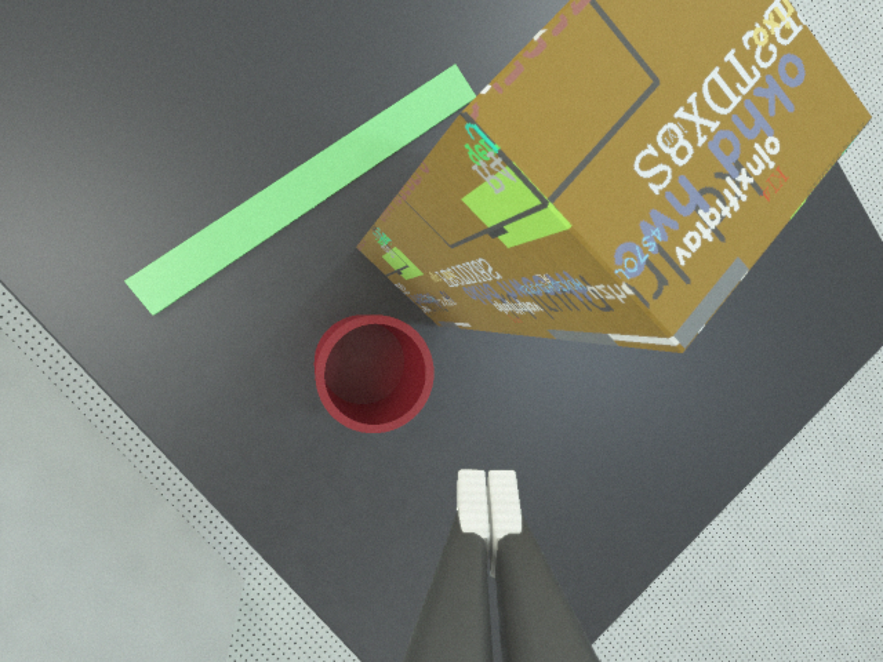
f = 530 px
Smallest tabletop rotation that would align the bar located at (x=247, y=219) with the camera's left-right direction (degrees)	36
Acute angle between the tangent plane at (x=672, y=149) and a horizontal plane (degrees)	0
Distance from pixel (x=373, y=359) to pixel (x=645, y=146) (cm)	24.3
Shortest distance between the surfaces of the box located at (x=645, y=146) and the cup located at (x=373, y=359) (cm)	2.0
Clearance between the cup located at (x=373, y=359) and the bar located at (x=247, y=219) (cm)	6.6
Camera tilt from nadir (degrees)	14
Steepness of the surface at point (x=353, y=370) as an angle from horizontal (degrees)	0
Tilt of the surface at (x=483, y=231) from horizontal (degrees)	90
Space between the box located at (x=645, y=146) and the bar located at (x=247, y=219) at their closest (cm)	2.0
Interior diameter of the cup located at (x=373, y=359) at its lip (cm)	5.3
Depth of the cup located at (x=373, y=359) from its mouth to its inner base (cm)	6.2
